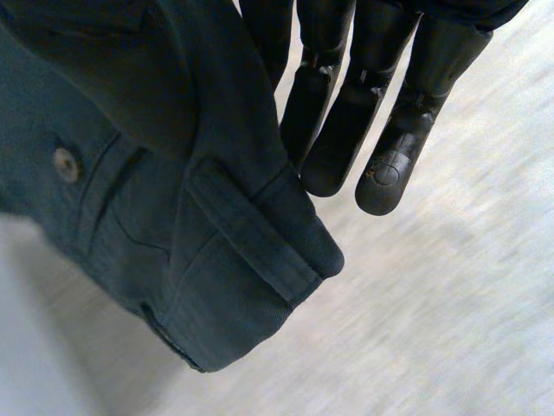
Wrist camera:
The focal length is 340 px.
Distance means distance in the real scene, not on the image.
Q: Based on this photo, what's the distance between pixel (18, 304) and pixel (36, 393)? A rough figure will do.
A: 14 cm
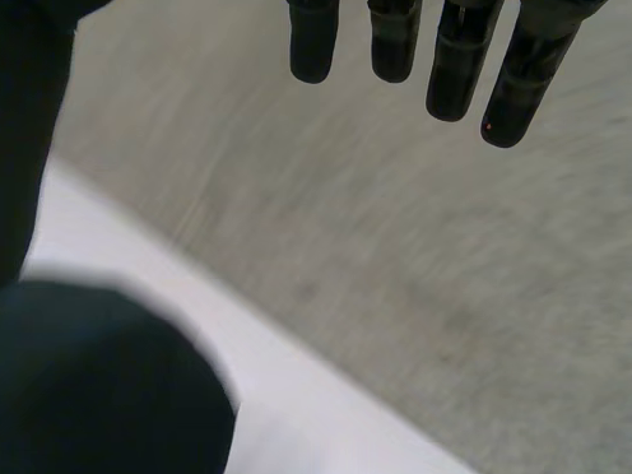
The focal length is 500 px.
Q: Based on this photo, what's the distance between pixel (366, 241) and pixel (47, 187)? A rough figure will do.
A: 47 cm
